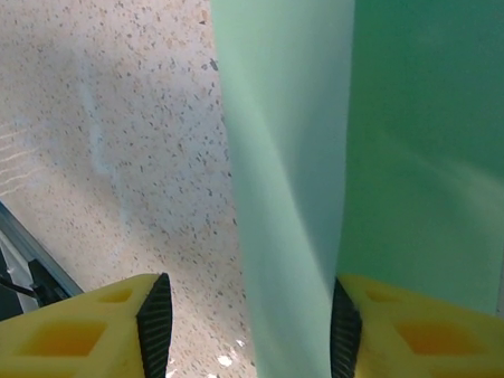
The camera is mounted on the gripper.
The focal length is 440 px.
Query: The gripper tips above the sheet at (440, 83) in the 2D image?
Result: No.
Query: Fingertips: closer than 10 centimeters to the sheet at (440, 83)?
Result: Yes.
